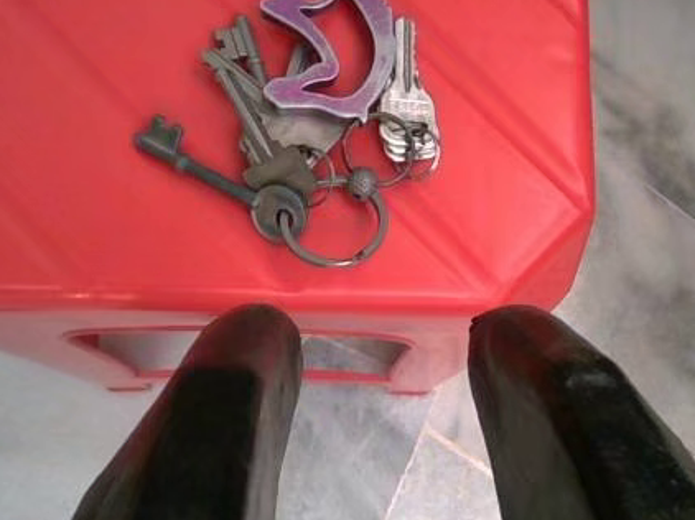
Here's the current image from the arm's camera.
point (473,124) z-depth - 230 millimetres
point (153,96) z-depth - 225 millimetres
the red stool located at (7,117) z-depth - 221 millimetres
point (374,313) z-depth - 221 millimetres
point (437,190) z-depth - 225 millimetres
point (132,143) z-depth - 221 millimetres
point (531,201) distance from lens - 228 millimetres
